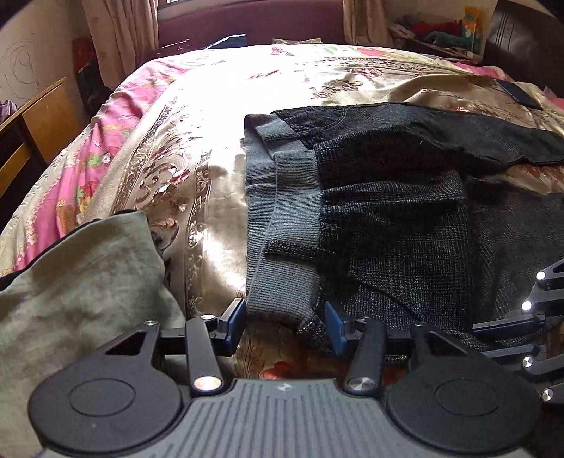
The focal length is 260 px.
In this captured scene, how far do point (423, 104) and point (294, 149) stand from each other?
34.7 centimetres

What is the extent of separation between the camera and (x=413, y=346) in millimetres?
82

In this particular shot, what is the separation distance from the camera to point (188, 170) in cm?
25.2

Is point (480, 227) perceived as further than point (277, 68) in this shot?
No

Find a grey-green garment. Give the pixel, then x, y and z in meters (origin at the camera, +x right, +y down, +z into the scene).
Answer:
[77,282], at (-0.107, 0.020, 0.103)

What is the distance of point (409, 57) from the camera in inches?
29.17

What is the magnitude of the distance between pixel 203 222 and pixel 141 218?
0.258 ft

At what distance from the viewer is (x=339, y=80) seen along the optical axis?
46.0cm

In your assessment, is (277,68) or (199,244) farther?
(277,68)

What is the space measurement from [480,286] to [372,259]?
9.5 cm

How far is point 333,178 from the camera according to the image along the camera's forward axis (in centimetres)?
21.9

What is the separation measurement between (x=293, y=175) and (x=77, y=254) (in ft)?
0.58

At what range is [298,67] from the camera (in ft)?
1.74

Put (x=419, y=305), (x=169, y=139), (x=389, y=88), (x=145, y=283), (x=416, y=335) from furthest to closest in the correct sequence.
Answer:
(x=389, y=88) > (x=169, y=139) > (x=419, y=305) > (x=145, y=283) > (x=416, y=335)

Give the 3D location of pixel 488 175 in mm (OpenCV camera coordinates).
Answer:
(249, -84, 240)

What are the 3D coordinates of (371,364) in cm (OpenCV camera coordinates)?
(2.5, 3.5, 6.8)

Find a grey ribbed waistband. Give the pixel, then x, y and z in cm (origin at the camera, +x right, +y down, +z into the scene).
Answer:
[282,211], at (-0.1, -2.5, 19.8)

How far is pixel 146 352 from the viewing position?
2.70 inches

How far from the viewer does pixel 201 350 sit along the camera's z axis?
75 mm

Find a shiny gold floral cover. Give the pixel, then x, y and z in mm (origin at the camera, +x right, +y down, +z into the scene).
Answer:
[211, 140], at (-89, -127, 296)
